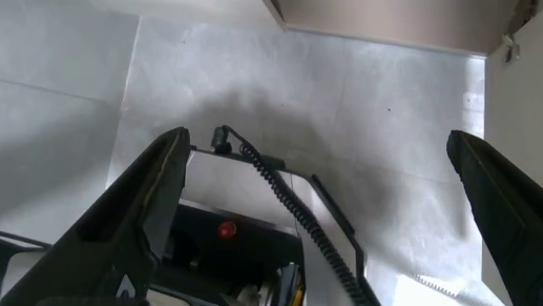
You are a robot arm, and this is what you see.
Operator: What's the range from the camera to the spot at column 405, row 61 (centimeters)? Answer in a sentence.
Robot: Along the camera's viewing axis, the spot at column 405, row 61 is 70.7 centimeters out.
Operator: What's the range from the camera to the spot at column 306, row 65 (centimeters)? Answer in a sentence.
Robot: Along the camera's viewing axis, the spot at column 306, row 65 is 77.0 centimeters out.
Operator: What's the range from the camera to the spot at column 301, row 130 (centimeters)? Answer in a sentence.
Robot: Along the camera's viewing axis, the spot at column 301, row 130 is 77.3 centimeters out.
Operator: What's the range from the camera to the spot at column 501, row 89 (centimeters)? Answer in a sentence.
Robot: Along the camera's viewing axis, the spot at column 501, row 89 is 49.2 centimeters out.
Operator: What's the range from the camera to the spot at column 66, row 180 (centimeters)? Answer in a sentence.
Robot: Along the camera's viewing axis, the spot at column 66, row 180 is 80.1 centimeters out.
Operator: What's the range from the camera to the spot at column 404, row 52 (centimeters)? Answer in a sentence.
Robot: Along the camera's viewing axis, the spot at column 404, row 52 is 70.8 centimeters out.
